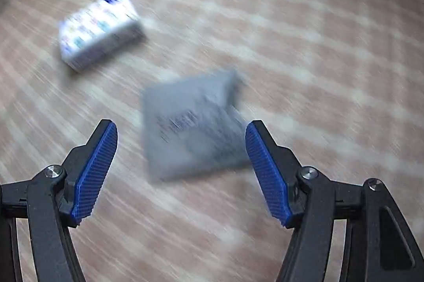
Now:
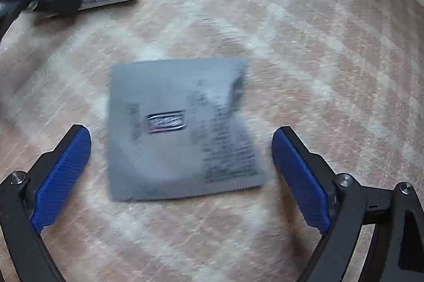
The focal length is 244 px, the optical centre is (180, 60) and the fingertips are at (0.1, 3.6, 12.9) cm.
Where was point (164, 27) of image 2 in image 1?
[172, 53]
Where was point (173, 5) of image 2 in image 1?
[176, 35]
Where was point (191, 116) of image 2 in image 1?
[198, 115]
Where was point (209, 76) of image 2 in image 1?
[206, 85]
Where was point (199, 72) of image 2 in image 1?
[199, 83]
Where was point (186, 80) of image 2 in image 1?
[191, 90]
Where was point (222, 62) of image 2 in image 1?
[214, 73]
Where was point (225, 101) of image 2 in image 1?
[221, 101]
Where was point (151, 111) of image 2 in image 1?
[171, 116]
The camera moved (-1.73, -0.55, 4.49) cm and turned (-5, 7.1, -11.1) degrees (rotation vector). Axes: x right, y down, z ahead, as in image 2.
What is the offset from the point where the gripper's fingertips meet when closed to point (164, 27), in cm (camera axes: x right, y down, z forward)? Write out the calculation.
Match in image 1: (172, 53)
Lens distortion: small
Corrected for the turn = (172, 53) rotated by (5, -7.1, 11.1) degrees = (145, 27)
Shift in x = 145 - 164 = -19 px
Pixels from centre = 145 - 180 = -35 px
Depth = (focal length · move right - pixels from centre · move ahead) / shift = (244 · (-1.73) - (-35) · 4.49) / (-19) = (-422.12 - (-157.15)) / (-19) = -264.97 / (-19) = 13.9 cm
Right of the camera = (x - centre x) · depth / focal length = (164 - 180) · 13.9 / 244 = -0.9 cm
Down from the camera = (y - centre y) · depth / focal length = (27 - 60) · 13.9 / 244 = -1.9 cm
From the fingertips = (right, down, depth) - fingertips = (-0.9, -1.9, 13.9) - (0.1, 3.6, 12.9) = (-1.0, -5.5, 1.0) cm
Between the fingers? no
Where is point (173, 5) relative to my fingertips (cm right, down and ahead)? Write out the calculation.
Match in image 1: (176, 35)
Lens distortion: small
Corrected for the turn = (176, 35) rotated by (5, -7.1, 11.1) degrees = (153, 10)
Shift in x = 153 - 173 = -20 px
Pixels from centre = 153 - 180 = -27 px
Depth = (focal length · move right - pixels from centre · move ahead) / shift = (244 · (-1.73) - (-27) · 4.49) / (-20) = (-422.12 - (-121.23)) / (-20) = -300.89 / (-20) = 15.0 cm
Right of the camera = (x - centre x) · depth / focal length = (173 - 180) · 15.0 / 244 = -0.4 cm
Down from the camera = (y - centre y) · depth / focal length = (5 - 60) · 15.0 / 244 = -3.4 cm
From the fingertips = (right, down, depth) - fingertips = (-0.4, -3.4, 15.0) - (0.1, 3.6, 12.9) = (-0.5, -7.0, 2.1) cm
Between the fingers? no
